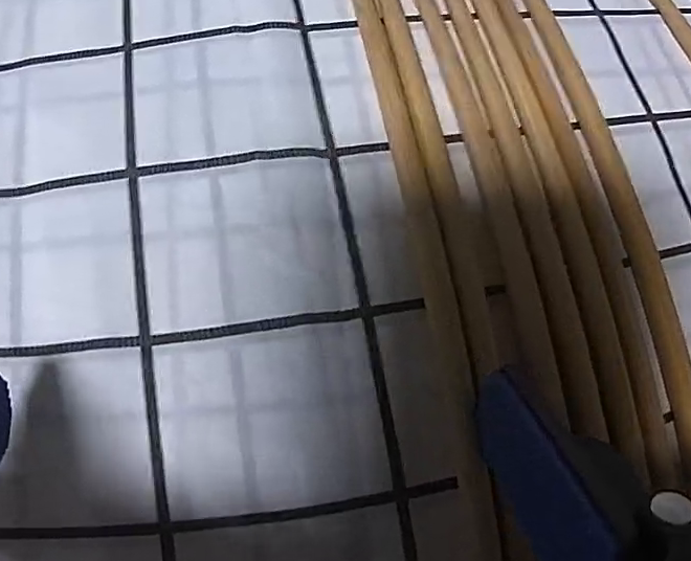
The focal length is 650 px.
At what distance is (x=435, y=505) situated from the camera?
0.125 metres

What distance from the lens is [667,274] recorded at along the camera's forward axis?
149 millimetres

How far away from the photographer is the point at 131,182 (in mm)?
139

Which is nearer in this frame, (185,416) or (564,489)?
(564,489)

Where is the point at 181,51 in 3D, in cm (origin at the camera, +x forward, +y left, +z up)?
(15.3, 4.1, 5.8)

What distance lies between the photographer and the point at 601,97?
0.542ft

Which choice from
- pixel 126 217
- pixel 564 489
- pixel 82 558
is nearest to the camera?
pixel 564 489

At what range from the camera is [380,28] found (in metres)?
0.161

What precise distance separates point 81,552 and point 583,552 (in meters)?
0.091

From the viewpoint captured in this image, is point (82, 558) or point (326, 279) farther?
point (326, 279)

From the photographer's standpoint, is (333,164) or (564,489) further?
(333,164)

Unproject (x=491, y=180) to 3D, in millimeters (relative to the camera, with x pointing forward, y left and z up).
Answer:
(149, -35, 23)

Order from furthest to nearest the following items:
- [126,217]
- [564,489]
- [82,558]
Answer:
[126,217] → [82,558] → [564,489]

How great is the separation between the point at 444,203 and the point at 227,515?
0.082 m

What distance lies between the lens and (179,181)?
5.53 inches

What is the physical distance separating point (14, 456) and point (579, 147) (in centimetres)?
15.1

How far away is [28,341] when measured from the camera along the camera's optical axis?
4.89 inches

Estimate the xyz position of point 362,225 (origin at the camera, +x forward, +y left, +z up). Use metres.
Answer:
(0.143, -0.004, 0.012)

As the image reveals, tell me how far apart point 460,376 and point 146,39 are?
11.4 cm

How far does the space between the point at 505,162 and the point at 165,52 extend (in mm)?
90

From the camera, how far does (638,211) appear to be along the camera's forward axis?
0.151 m

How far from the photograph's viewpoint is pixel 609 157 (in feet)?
0.511

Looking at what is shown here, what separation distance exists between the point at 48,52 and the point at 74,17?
14 mm
